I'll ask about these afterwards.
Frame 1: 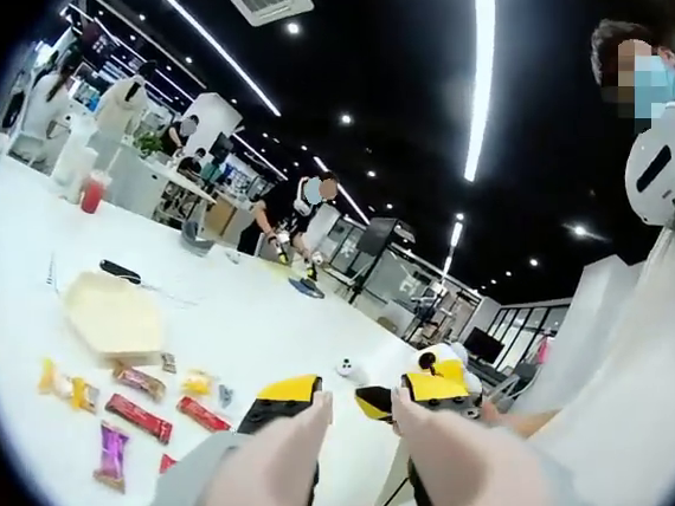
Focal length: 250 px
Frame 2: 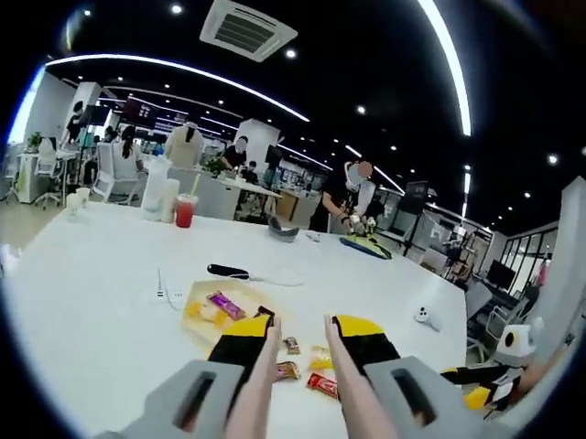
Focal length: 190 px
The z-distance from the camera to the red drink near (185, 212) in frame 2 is 2.2 feet.
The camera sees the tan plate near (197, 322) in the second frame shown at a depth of 0.9 feet.
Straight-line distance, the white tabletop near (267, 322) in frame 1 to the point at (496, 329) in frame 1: 22.3 feet.
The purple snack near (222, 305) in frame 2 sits 1.1 feet from the camera.
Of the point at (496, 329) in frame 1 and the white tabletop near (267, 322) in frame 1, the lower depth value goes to the white tabletop near (267, 322) in frame 1.
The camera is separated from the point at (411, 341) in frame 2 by 1.4 feet.
